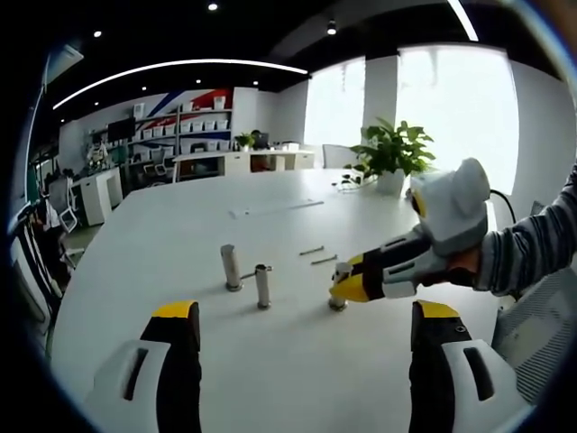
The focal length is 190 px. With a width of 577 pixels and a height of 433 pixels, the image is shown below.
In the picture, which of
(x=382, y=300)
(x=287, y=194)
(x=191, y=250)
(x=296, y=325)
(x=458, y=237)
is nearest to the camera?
(x=458, y=237)

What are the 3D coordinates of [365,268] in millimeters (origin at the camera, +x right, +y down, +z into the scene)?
(73, 54, 204)

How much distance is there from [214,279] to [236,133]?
5400 mm

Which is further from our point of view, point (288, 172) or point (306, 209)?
point (288, 172)

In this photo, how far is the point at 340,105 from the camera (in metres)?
3.241

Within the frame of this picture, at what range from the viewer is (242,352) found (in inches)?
6.29

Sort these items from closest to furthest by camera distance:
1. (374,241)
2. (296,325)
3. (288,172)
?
(296,325) < (374,241) < (288,172)

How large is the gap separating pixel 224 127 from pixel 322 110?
2633mm

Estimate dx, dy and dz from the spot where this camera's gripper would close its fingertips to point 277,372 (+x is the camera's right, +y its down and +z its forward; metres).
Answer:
(-0.027, 0.090, 0.028)

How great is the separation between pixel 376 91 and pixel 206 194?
3001 mm

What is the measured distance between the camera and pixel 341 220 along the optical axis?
1.638ft

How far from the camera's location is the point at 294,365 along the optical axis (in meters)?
0.152

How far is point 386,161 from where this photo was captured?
75.7 centimetres

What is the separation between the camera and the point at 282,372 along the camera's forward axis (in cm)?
14.4

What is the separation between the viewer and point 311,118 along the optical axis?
403.9 cm

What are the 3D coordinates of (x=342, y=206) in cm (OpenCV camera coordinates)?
(13.3, -4.6, 61.0)

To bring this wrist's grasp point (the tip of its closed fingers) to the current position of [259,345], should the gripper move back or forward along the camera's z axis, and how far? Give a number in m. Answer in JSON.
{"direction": "forward", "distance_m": 0.055}

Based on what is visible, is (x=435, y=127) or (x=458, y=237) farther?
(x=435, y=127)

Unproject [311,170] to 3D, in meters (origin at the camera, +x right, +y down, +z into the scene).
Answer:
(0.072, -0.350, 1.296)

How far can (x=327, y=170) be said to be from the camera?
1.343 metres

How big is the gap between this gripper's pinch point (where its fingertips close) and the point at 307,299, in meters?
0.138

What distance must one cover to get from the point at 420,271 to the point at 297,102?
17.384ft

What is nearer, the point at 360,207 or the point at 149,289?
the point at 149,289

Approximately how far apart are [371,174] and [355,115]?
9.421ft

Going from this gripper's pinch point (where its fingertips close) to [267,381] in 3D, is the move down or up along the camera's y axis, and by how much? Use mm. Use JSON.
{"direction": "down", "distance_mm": 94}

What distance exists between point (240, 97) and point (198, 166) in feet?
7.737

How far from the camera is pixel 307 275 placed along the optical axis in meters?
0.291
